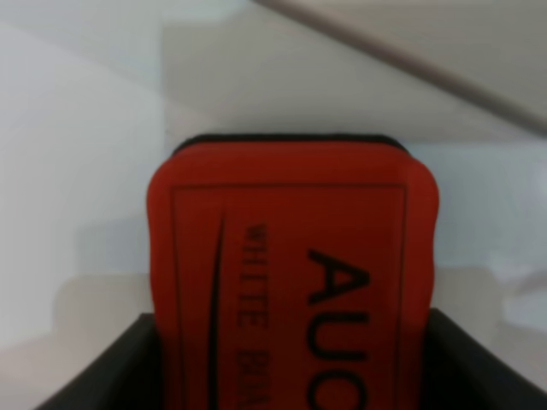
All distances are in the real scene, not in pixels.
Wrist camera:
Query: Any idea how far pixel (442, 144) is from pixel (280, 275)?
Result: Somewhere around 46 mm.
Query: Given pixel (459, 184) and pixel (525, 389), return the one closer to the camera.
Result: Pixel (525, 389), it seems.
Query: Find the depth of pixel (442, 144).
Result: Approximately 115 mm.
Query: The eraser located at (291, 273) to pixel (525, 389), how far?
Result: Just about 47 mm.
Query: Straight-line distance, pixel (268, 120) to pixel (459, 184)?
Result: My estimate is 46 mm.
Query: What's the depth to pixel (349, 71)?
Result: Approximately 110 mm.
